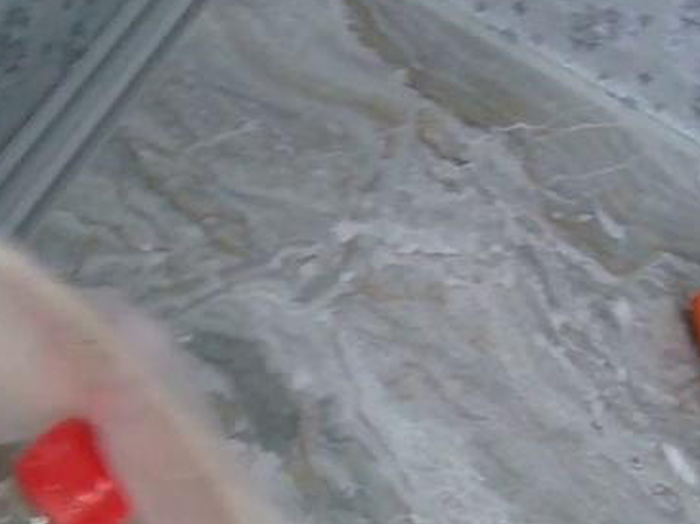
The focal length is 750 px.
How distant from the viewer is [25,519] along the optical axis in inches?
7.24

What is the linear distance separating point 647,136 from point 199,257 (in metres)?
0.371

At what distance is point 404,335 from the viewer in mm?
481

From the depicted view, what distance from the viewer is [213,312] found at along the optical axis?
46.0 cm

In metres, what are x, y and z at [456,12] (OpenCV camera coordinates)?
(0.086, -0.201, 0.617)

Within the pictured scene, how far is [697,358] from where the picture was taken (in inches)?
20.66

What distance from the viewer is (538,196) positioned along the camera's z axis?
0.552m

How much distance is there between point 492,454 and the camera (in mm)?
461

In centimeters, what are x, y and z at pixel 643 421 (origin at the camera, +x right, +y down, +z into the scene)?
(19.9, 10.8, 49.4)

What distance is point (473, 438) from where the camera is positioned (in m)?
0.462

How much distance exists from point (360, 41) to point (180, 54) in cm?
13.3

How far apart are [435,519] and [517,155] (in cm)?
27.5

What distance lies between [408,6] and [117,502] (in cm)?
50.4

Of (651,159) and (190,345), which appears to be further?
(651,159)

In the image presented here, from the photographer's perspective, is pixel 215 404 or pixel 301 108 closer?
pixel 215 404

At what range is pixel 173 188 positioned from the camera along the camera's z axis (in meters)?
0.488

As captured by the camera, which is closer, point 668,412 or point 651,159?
point 668,412

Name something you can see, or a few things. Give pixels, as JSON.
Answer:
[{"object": "red-capped clear bottle", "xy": [67, 484]}]
